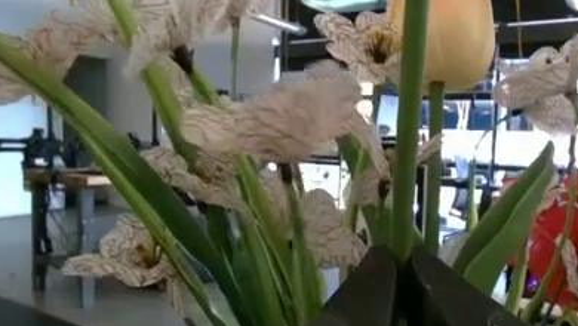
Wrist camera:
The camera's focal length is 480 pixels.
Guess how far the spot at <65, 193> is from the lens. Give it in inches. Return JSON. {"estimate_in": 141.4}
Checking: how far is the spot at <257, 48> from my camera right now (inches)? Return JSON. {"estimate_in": 194.2}
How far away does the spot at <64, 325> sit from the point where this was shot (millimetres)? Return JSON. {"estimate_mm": 2973}
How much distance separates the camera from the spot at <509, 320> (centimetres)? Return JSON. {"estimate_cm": 6.6}
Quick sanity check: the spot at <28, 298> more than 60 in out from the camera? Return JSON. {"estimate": true}
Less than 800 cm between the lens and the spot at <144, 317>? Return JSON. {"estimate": true}
